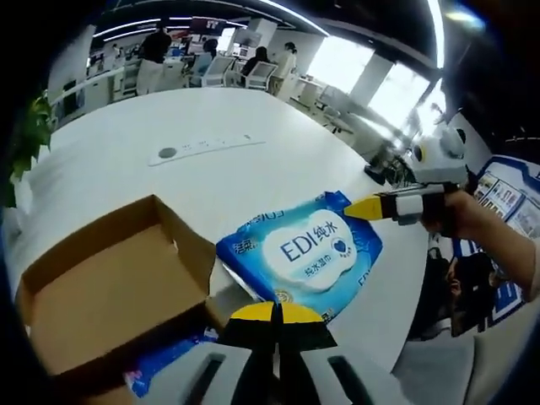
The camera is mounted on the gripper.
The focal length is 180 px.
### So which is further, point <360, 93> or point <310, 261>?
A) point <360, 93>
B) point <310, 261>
A) point <360, 93>

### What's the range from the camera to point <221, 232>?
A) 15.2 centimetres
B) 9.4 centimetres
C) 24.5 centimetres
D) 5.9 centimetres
C) 24.5 centimetres

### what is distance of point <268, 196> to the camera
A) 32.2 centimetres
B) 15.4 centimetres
A) 32.2 centimetres

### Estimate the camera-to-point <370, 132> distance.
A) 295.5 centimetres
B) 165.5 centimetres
B) 165.5 centimetres

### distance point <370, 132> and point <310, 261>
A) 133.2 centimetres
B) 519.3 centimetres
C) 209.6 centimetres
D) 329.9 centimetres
C) 209.6 centimetres

